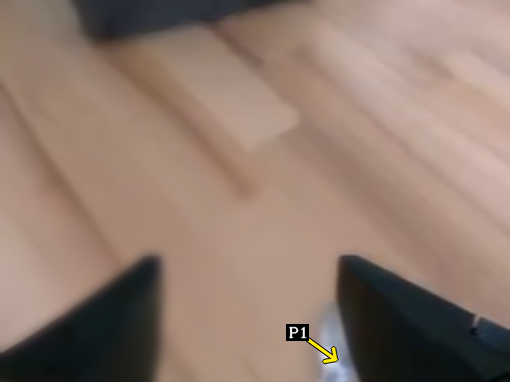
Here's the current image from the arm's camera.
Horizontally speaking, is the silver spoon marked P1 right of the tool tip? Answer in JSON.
{"value": true}

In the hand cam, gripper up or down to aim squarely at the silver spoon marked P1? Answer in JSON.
{"value": "down"}

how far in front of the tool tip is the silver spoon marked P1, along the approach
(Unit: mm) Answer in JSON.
{"value_mm": 80}

